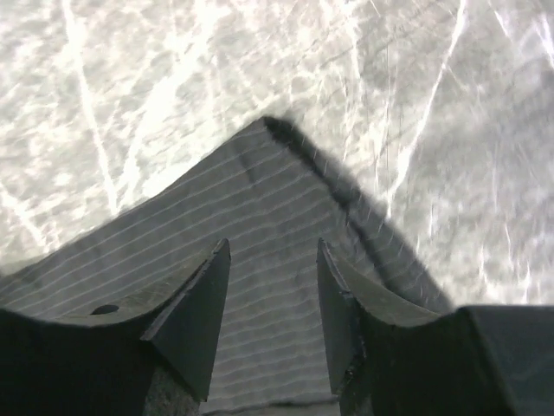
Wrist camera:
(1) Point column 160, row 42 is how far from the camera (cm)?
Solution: 26 centimetres
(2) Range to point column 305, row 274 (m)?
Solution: 0.27 metres
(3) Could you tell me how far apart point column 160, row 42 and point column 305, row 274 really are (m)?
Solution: 0.21 metres
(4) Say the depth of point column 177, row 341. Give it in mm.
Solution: 79 millimetres
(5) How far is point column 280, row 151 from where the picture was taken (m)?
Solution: 0.25 metres
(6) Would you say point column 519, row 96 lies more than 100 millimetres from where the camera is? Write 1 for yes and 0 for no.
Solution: 1
